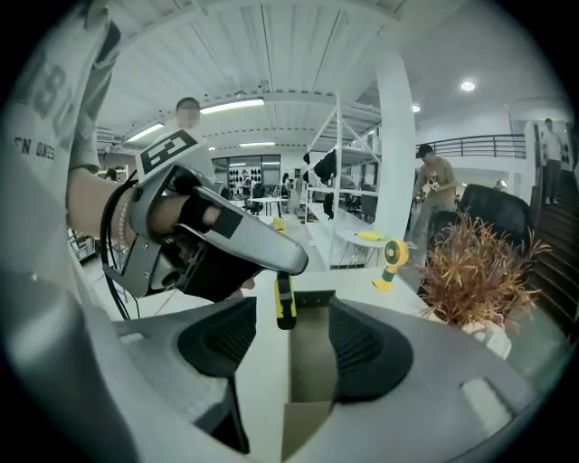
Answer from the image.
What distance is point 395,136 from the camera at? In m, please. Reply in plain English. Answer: Relative to the camera, point 395,136 sits at a depth of 0.867 m.
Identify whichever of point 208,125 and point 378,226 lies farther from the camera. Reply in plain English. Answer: Of point 208,125 and point 378,226, the one farther from the camera is point 208,125.
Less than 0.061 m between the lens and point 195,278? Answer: No.
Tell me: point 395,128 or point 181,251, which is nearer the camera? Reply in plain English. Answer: Point 395,128 and point 181,251 differ in depth, and the closer of them is point 181,251.
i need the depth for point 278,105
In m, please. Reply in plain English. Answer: Point 278,105 lies at roughly 2.319 m from the camera.
